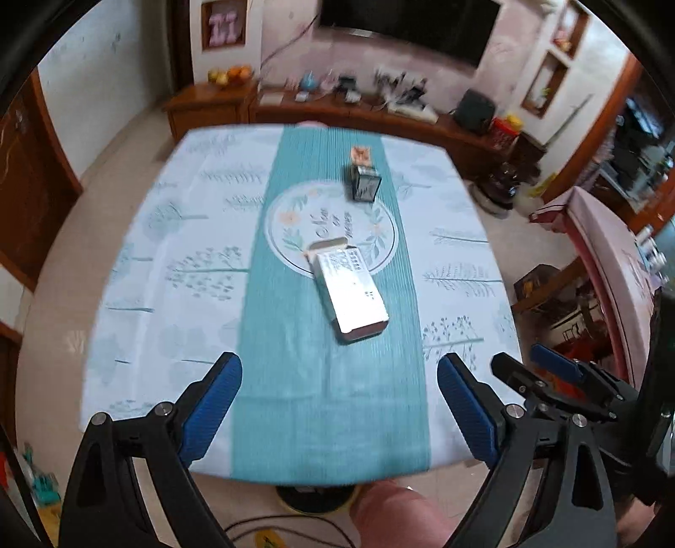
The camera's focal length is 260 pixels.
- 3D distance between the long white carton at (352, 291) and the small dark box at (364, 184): 18.6 centimetres
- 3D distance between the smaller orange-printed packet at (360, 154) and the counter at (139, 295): 42.5 centimetres
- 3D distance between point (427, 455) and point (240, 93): 154.4 centimetres
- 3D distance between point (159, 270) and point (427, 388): 39.6 centimetres
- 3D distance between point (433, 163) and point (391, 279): 35.8 centimetres
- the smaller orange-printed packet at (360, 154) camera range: 42.2 centimetres
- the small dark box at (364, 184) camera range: 39.0 centimetres
